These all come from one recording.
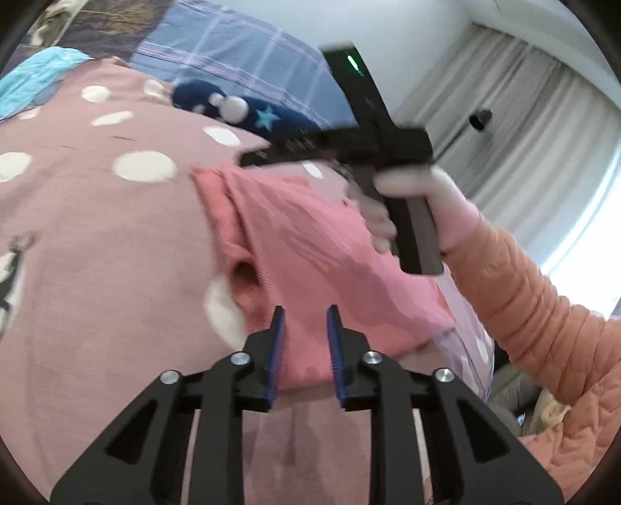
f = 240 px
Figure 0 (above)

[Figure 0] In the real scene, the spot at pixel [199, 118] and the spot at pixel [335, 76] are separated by 0.337 m, point to point.
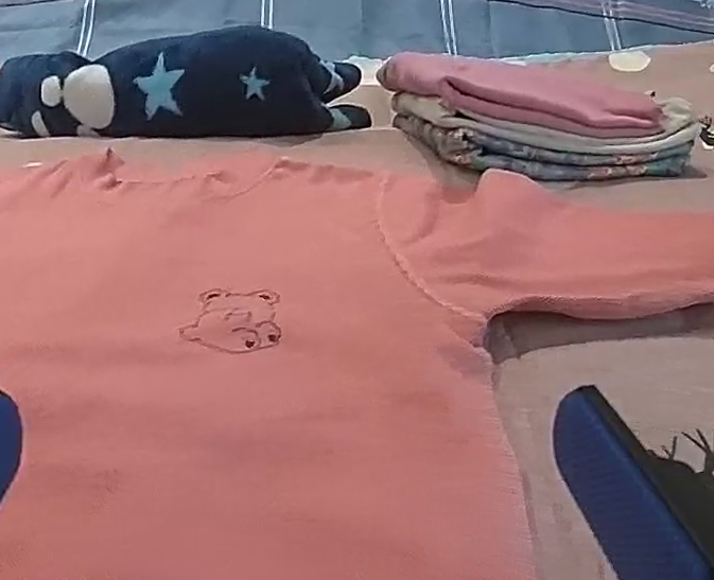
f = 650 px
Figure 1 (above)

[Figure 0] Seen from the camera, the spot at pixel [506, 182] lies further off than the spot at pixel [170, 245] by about 0.883 m.
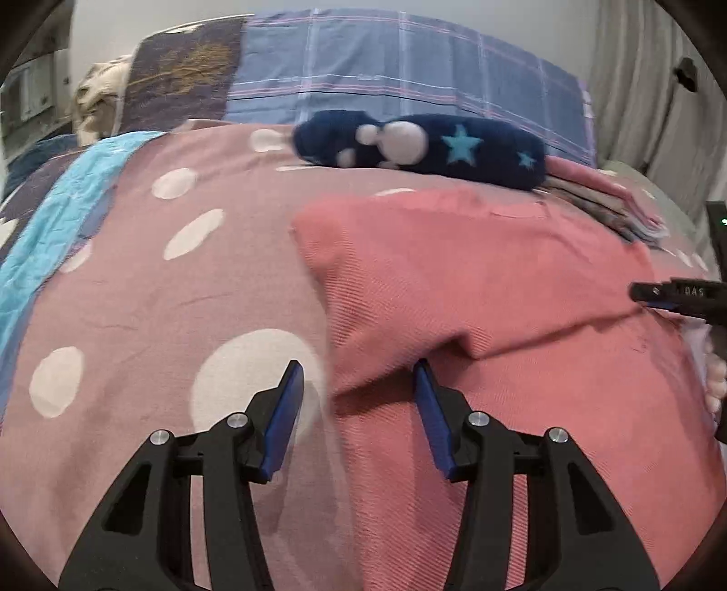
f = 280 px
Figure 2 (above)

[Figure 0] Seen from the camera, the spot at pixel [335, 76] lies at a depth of 0.148 m.
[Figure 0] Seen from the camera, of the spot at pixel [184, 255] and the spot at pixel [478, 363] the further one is the spot at pixel [478, 363].
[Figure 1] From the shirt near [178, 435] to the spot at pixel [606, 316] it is 0.219 m.
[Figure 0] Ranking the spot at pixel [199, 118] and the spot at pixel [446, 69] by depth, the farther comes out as the spot at pixel [446, 69].
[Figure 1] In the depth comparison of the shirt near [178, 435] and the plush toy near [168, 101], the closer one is the shirt.
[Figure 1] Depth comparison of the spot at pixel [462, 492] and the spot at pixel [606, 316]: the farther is the spot at pixel [606, 316].
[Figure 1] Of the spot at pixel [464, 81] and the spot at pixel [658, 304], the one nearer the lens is the spot at pixel [658, 304].
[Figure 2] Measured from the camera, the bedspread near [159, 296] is 0.168 m away.
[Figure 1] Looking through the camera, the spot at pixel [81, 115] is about 0.562 m away.
